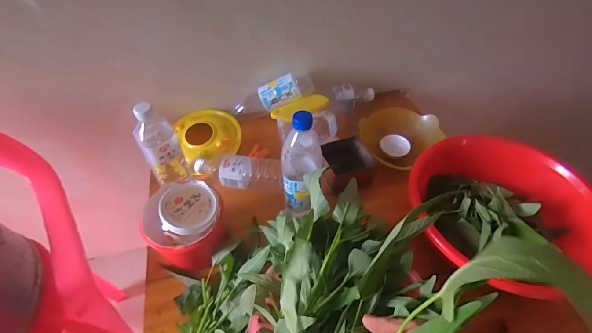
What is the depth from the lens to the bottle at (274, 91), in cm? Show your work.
Edges: (233, 111), (311, 79)
True size across the view ≈ 19.6 cm
Apparent size = √((311 - 233)² + (111 - 79)²) = 84 px
Focal length ≈ 330 px
Depth = focal length × true size / apparent size = 330 × 19.6 / 84 = 77.0 cm
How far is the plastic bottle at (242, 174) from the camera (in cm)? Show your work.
Edges: (192, 170), (281, 174)
True size across the view ≈ 18.6 cm
Apparent size = √((281 - 192)² + (174 - 170)²) = 89 px
Depth = focal length × true size / apparent size = 330 × 18.6 / 89 = 69.0 cm
